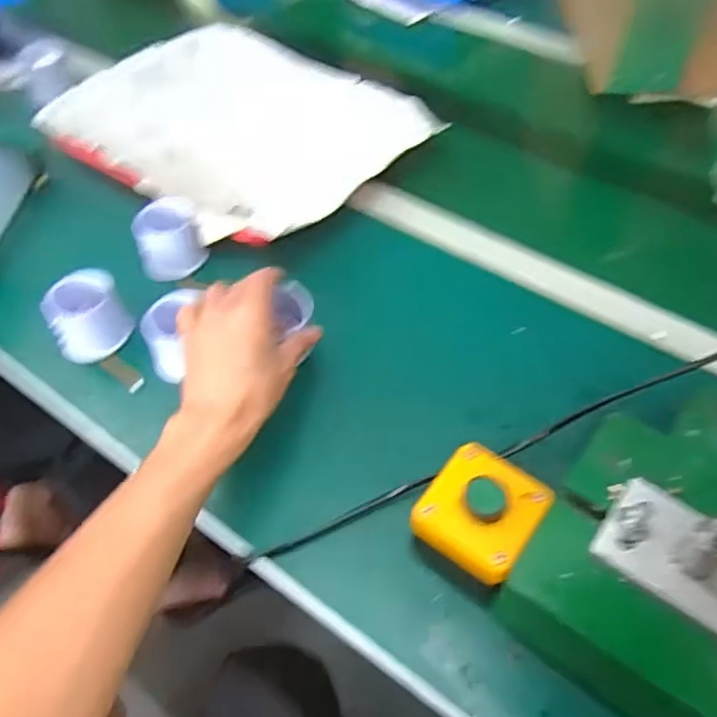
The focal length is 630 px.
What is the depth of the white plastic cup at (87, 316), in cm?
54.3
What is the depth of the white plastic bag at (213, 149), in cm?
69.2
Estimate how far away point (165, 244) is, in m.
0.58
